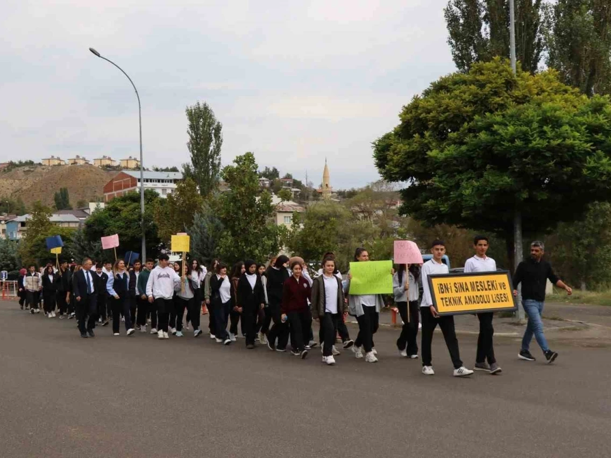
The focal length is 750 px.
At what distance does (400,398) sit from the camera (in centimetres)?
871

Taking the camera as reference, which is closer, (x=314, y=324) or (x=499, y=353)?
(x=499, y=353)

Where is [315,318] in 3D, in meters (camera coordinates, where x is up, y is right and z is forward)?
(-1.47, 0.17, 12.35)

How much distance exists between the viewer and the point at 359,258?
41.9ft

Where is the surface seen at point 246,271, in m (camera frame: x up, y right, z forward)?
(-0.84, -1.18, 14.93)

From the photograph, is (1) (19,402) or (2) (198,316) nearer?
(1) (19,402)

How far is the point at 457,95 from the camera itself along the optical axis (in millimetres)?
18967

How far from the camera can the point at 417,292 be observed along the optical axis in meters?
12.4

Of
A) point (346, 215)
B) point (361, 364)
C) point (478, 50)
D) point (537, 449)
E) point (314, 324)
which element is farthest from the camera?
point (346, 215)

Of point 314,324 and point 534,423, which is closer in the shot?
point 534,423

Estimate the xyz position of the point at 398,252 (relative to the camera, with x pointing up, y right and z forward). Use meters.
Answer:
(-0.37, 1.48, 11.96)

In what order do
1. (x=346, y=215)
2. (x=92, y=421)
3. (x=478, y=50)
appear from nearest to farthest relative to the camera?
(x=92, y=421) < (x=478, y=50) < (x=346, y=215)

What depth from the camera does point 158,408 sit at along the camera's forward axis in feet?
27.1

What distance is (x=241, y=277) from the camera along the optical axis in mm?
14861

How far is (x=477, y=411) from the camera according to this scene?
25.9 feet

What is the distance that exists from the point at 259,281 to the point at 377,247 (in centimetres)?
2273

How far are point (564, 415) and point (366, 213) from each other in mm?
60099

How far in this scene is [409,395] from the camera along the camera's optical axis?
8882mm

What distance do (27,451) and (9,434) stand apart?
2.49 feet

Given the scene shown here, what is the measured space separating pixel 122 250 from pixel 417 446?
159 feet

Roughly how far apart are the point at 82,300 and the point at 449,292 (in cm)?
936

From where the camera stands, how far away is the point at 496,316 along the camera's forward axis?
20.7 metres

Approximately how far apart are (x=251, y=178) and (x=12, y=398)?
62.6 feet
